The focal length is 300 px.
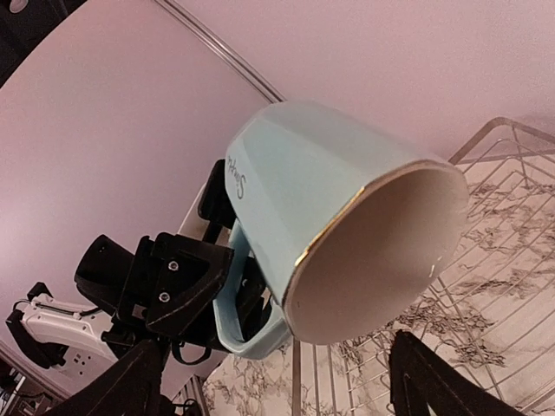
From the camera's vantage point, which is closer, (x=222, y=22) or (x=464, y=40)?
(x=464, y=40)

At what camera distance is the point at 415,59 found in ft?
1.351

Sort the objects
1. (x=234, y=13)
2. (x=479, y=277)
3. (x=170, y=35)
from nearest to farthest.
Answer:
(x=479, y=277)
(x=234, y=13)
(x=170, y=35)

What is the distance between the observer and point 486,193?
394 mm

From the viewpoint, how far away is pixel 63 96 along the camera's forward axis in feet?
1.966

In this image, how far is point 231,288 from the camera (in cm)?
14.5

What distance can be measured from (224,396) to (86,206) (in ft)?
1.773

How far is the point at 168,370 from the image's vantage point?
709 mm

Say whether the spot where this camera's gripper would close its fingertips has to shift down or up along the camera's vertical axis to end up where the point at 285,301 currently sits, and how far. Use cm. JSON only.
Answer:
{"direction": "up", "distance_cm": 2.4}

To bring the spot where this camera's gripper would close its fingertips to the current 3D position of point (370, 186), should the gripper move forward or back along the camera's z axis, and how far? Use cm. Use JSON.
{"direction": "back", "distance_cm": 2.1}

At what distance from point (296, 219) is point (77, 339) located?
36.2 centimetres

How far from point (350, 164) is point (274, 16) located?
0.595 meters

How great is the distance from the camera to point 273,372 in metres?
0.505

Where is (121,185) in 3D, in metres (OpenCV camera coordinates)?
(-0.358, -0.048, 0.659)

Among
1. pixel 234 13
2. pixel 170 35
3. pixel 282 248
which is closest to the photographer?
pixel 282 248

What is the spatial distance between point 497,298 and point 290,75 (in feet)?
2.074

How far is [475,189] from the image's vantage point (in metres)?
0.419

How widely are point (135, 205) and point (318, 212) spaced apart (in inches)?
26.81

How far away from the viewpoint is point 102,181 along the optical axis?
2.107 feet

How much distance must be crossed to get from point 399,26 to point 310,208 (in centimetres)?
45.1

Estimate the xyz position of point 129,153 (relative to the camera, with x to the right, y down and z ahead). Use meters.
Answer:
(-0.343, -0.126, 0.666)

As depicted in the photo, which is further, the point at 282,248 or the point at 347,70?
the point at 347,70

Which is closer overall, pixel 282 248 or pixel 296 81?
pixel 282 248

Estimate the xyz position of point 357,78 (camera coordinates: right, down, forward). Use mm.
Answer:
(175, -255, 546)

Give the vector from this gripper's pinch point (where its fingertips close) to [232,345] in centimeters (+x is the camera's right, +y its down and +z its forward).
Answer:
(-1.7, 0.8, 2.4)

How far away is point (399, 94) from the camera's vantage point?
505 millimetres

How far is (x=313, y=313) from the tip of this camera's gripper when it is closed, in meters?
0.021
